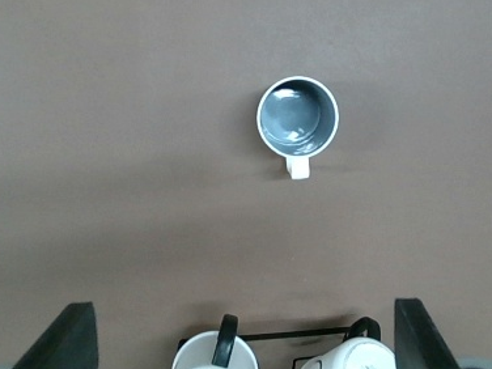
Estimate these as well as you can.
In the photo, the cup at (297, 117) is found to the right of the gripper.
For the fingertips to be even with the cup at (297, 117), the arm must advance 43.8 cm.
